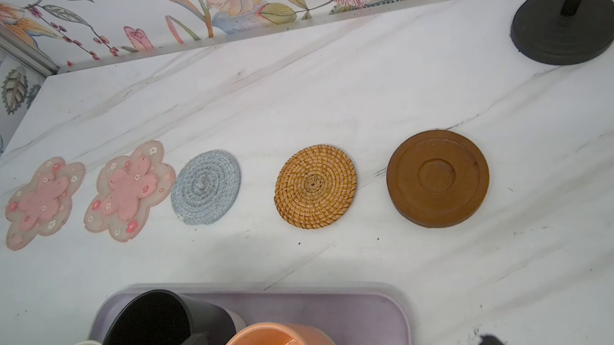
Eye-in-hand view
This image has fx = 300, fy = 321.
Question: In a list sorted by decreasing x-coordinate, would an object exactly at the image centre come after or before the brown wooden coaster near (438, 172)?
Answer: after

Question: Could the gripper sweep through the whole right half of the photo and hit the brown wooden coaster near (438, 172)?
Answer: yes

